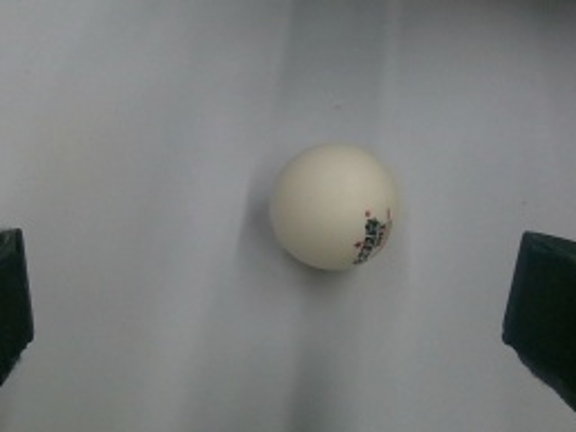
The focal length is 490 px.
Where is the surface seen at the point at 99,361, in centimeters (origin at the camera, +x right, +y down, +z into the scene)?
(-6.1, 4.8, 15.2)

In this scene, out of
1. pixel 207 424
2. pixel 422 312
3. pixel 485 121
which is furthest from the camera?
pixel 485 121

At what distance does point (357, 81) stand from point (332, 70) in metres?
0.012

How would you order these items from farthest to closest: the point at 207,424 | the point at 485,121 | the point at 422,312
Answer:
the point at 485,121 > the point at 422,312 > the point at 207,424

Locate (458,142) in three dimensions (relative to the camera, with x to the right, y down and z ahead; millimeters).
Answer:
(66, -29, 203)

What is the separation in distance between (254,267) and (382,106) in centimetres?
8.9

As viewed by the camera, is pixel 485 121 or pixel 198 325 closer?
pixel 198 325

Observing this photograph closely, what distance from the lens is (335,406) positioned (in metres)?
0.153

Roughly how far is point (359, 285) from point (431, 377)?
36mm

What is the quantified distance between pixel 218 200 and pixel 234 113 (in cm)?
4.2

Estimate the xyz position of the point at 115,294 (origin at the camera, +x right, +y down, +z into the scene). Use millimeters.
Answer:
(-60, 27, 163)

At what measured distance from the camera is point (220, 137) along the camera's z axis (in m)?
0.195

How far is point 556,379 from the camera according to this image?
85mm

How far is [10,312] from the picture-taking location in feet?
0.228

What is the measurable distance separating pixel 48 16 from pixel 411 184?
7.21 inches

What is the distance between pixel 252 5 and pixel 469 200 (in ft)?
0.434

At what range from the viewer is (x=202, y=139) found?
194mm

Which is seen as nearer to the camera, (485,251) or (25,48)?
(485,251)

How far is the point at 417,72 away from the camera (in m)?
0.218

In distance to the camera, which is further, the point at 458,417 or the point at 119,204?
the point at 119,204

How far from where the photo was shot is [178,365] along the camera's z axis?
0.506ft

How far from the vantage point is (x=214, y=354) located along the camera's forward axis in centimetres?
15.7

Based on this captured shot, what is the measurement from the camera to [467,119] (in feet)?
0.682
